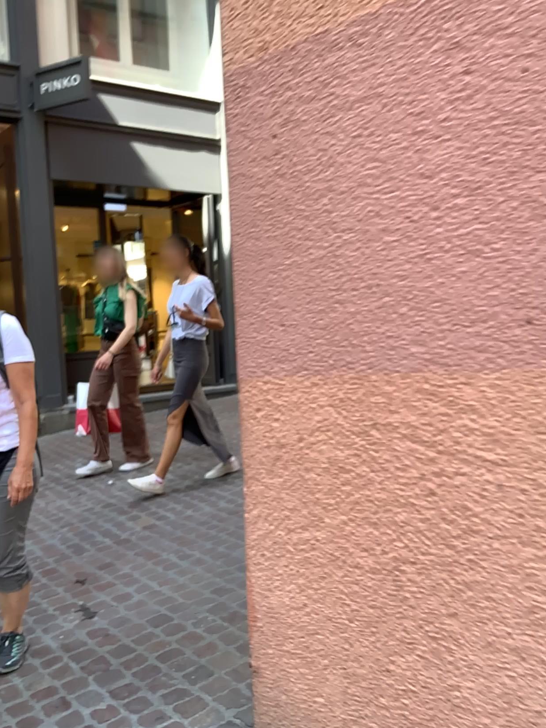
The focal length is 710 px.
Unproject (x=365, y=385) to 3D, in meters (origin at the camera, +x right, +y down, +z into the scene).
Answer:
(0.21, 0.05, 1.59)

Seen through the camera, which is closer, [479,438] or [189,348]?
[479,438]

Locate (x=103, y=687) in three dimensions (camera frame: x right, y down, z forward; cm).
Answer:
(-57, 108, 239)

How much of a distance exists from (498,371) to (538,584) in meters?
0.41

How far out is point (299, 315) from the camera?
1.70m

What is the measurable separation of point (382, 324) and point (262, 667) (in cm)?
99

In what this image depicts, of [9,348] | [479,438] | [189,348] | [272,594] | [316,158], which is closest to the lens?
[479,438]

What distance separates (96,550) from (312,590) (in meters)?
2.22

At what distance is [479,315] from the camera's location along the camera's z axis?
1.38 m

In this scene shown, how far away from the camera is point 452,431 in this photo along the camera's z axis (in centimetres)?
144

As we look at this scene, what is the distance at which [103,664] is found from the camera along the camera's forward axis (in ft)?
8.32

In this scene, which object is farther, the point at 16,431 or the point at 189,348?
the point at 189,348

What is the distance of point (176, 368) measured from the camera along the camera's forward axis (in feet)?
15.9

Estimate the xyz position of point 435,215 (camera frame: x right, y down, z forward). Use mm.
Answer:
(325, -297, 1427)

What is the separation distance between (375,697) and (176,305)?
11.4ft

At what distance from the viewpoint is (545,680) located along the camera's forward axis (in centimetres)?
135

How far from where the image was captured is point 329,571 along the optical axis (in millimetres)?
1707

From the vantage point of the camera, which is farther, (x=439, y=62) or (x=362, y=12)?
(x=362, y=12)

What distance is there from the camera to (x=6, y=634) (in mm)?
2709

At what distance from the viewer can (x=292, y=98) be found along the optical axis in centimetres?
165

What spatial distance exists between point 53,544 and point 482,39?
3.35 meters

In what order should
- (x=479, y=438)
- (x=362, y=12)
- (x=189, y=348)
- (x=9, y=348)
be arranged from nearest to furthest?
1. (x=479, y=438)
2. (x=362, y=12)
3. (x=9, y=348)
4. (x=189, y=348)

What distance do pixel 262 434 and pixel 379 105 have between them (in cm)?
83
